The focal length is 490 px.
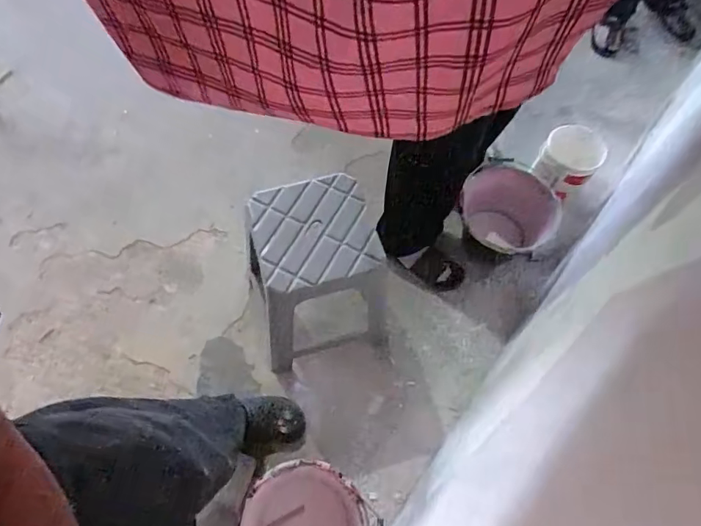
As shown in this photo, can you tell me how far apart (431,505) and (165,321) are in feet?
2.930

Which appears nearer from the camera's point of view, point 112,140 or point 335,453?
point 335,453

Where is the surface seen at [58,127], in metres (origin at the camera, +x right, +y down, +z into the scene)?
(-1.044, -0.484, 1.690)

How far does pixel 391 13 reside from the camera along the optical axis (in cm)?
44.6

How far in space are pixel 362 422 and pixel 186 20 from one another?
3.568 ft

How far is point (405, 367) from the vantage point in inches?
55.35

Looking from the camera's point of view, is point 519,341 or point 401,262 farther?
point 401,262

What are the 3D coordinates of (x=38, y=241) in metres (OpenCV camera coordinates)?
(-1.062, -0.073, 1.606)

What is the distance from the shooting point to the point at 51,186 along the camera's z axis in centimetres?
166.7

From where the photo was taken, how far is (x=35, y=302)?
4.711ft

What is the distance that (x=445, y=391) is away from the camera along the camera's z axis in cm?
140.2

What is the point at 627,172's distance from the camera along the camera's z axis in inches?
65.09

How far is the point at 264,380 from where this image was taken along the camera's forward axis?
139.0 cm

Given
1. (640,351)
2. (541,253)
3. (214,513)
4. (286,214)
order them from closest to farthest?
(640,351), (286,214), (214,513), (541,253)

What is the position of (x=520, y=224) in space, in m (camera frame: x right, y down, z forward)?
(0.544, -0.123, 1.584)

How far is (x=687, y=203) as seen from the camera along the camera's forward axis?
80.0 cm

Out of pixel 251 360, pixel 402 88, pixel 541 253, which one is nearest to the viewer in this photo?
pixel 402 88

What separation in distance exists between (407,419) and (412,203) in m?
0.631

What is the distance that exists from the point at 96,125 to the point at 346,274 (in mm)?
1251

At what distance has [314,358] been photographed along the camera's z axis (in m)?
1.393

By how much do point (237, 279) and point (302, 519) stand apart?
26.30 inches

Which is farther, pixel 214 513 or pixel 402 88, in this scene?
pixel 214 513

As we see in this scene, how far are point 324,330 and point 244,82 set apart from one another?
88.3 centimetres
